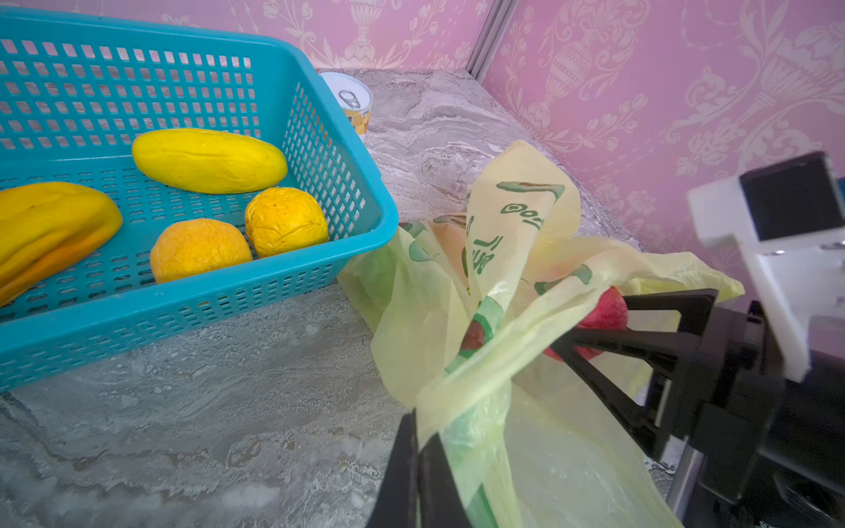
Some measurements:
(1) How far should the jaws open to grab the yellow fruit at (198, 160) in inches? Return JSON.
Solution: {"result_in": 2.2}
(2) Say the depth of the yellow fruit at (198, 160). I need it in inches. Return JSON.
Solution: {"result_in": 10.5}
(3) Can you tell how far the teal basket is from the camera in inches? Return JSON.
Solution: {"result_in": 10.1}
